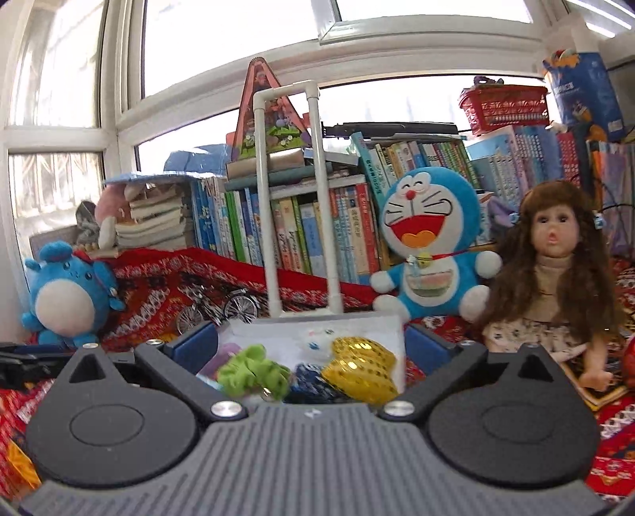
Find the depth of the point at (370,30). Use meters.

0.573 metres

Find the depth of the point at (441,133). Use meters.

0.550 metres

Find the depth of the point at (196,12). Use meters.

0.697 metres

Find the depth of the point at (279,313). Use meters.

0.518 metres

